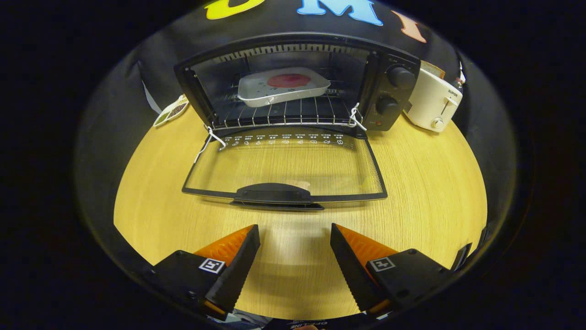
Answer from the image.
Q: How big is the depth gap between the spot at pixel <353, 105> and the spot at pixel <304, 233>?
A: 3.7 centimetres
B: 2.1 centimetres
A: A
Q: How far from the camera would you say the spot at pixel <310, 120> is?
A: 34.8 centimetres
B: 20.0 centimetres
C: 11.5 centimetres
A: B
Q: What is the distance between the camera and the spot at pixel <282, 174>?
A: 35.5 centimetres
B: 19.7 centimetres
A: B
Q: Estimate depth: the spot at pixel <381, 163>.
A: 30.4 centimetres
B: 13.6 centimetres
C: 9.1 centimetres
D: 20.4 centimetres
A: D
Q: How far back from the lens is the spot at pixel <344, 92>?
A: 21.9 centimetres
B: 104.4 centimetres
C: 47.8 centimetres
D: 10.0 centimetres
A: A
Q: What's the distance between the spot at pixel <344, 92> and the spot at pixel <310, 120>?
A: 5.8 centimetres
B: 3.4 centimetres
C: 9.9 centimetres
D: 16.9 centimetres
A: C
